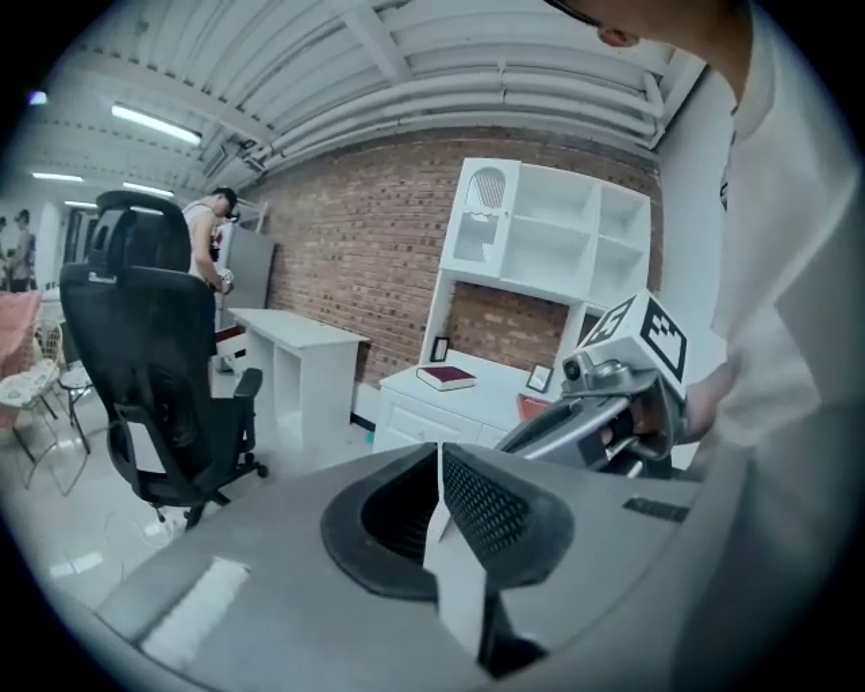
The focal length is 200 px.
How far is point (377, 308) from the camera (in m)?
1.508
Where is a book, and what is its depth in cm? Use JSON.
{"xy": [446, 379], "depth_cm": 80.6}
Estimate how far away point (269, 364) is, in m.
1.399
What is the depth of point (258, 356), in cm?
135.5
